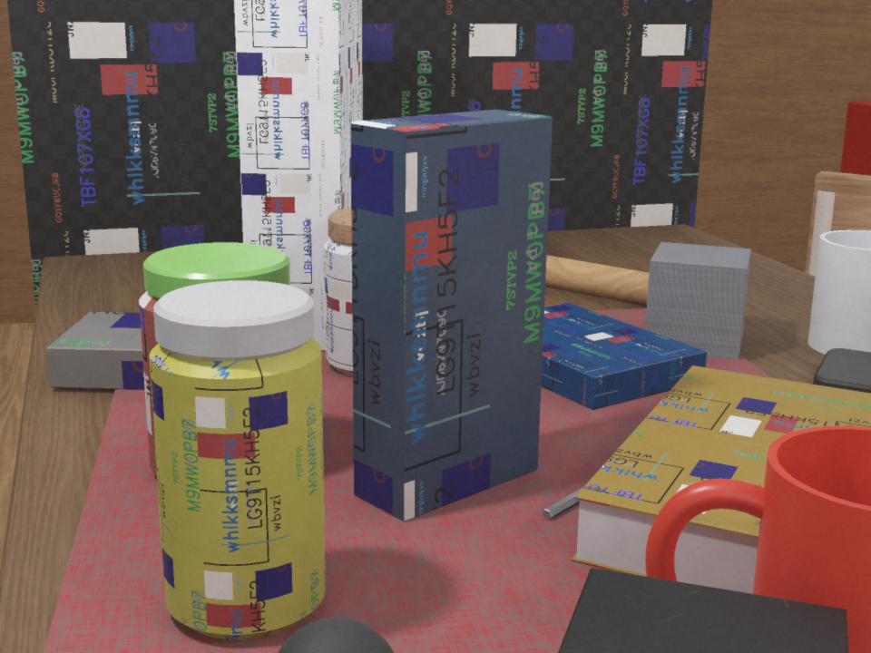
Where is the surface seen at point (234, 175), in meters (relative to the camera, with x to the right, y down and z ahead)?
(-0.187, -0.141, 1.050)

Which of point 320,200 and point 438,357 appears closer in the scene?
point 438,357

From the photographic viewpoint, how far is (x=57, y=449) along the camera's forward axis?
60.2 centimetres

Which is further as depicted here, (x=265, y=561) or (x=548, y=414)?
(x=548, y=414)

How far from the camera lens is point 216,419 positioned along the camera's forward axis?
0.392 metres

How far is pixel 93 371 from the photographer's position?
68.0cm

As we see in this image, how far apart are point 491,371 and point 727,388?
0.494ft

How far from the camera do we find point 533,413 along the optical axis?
56.3 cm

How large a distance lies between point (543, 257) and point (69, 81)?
0.607m

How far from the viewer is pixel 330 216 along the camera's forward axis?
69.9 cm

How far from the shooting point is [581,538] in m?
0.483

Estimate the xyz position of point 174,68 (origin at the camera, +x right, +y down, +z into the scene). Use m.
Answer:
(-0.233, -0.231, 1.008)

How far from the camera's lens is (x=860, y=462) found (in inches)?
15.57

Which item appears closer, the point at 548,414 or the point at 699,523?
the point at 699,523

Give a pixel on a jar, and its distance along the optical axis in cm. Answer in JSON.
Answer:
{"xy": [239, 456], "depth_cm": 39.6}

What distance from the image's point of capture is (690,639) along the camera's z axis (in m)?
0.307

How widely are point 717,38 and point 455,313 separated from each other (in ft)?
12.604

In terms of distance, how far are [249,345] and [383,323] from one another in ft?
0.398
